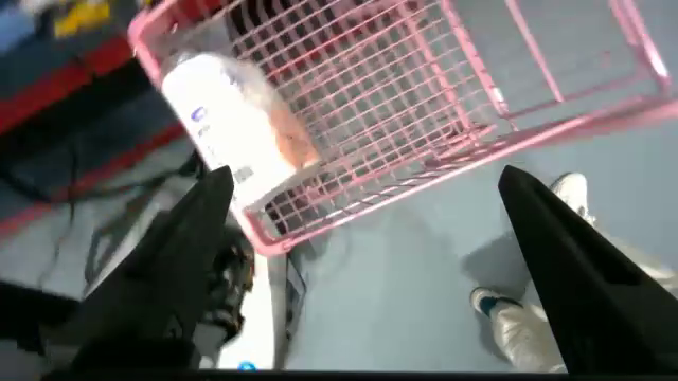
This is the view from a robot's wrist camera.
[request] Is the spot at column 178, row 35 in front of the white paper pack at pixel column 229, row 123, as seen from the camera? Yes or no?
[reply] no
